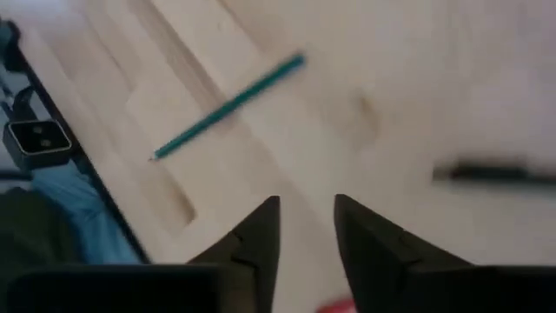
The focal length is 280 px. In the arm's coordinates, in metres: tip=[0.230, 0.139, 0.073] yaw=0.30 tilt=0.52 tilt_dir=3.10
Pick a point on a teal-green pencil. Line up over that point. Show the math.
Teal-green pencil: pixel (294, 62)
Going straight down, the gripper lands at: (356, 165)
Gap right in the picture ≈ -0.045 m
Gap up in the picture ≈ 0.066 m
Picture right, in the arm's axes = (cos(yaw), sin(yaw)) = (cos(0.30), sin(0.30)) = (0.955, 0.296)
Picture up, in the arm's axes = (-sin(yaw), cos(yaw)) = (-0.296, 0.955)
Move = gap right × picture right + gap up × picture up = -0.045 × (0.955, 0.296) + 0.066 × (-0.296, 0.955) = (-0.063, 0.050) m
Goal = tip + move = (0.230, 0.139) + (-0.063, 0.050) = (0.167, 0.189) m
Length of the move = √((-0.063)² + 0.050²) = 0.080 m
Already lined up (within 0.02 m)? 0.080 ≥ 0.02, so no
